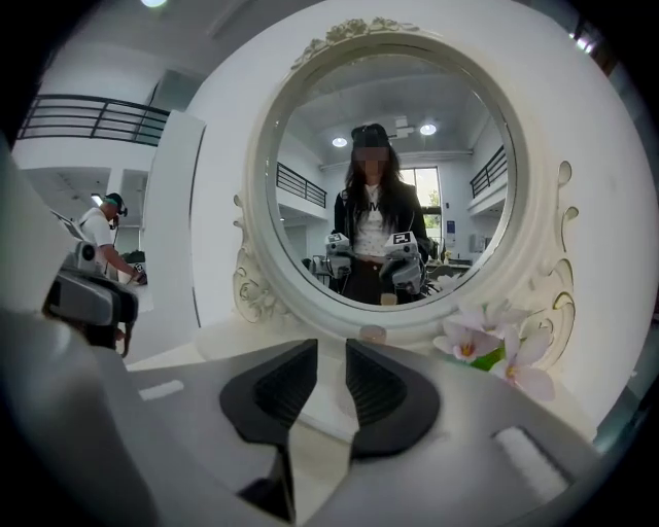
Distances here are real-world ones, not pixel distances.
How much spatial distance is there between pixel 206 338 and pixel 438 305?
1.478ft

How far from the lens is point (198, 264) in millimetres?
638

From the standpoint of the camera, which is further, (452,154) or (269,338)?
(452,154)

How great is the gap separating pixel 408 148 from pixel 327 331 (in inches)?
223.10

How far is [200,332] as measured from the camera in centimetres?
29.5

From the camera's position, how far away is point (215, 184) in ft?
1.554

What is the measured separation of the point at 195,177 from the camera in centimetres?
66.5

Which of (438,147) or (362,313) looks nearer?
(362,313)

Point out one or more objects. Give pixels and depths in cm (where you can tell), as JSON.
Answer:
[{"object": "flowers", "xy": [496, 347]}, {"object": "small container", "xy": [373, 336], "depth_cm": 16.0}]

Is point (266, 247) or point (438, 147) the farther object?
point (438, 147)

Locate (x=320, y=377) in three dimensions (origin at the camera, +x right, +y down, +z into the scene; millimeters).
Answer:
(-14, 180, 210)

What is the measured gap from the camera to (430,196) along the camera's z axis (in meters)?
4.252

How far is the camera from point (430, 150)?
3691mm

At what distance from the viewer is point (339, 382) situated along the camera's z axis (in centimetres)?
19.8

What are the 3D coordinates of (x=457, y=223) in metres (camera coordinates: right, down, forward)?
(3.921, -1.169, 3.928)

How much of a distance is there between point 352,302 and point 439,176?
19.022 feet

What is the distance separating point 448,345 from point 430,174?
5.868 meters

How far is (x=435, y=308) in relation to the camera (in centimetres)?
17.0
